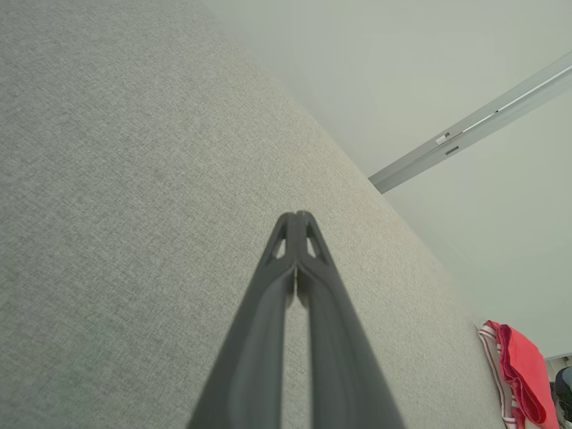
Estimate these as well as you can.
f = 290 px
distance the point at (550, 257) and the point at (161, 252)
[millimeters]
The estimated distance from the point at (161, 252) to the point at (550, 257) is 1133 millimetres.
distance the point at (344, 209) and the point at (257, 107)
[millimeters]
The estimated distance from the point at (257, 107) to the point at (344, 209) is 162 millimetres.
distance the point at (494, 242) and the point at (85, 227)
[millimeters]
The estimated distance from the point at (85, 227) to the point at (494, 242) is 1054 millimetres.
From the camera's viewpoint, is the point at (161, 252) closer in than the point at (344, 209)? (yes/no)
Yes.
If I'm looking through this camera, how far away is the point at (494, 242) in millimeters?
The estimated depth of the point at (494, 242) from the camera is 889 millimetres.
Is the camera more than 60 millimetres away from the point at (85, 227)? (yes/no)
Yes.
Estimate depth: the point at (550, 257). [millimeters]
In camera coordinates, the point at (550, 257) has a depth of 871 millimetres.
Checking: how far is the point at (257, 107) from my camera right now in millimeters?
In this image, the depth of the point at (257, 107) is roughly 337 millimetres.
